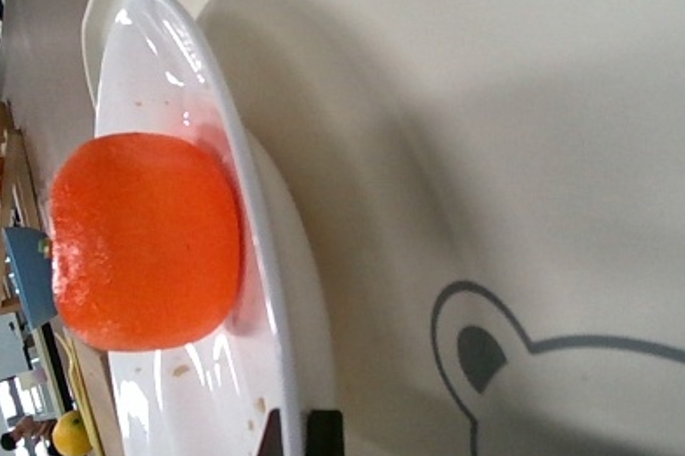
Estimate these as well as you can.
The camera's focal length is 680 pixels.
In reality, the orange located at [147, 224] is 6cm wide.
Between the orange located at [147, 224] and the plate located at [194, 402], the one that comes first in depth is the orange.
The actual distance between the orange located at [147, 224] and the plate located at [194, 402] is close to 11cm.
